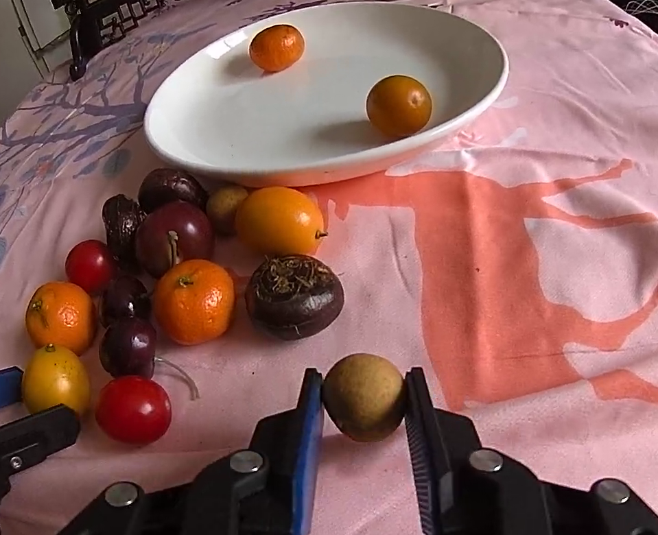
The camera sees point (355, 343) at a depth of 16.9 cm.
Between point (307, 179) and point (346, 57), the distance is 17.8 cm.
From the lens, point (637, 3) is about 78.0 cm away.
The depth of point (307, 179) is 20.2 cm.
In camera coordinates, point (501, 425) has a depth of 12.3 cm.
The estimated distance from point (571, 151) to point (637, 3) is 114.7 cm.
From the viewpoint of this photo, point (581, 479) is 11.1 cm away.
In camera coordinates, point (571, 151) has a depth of 21.2 cm.
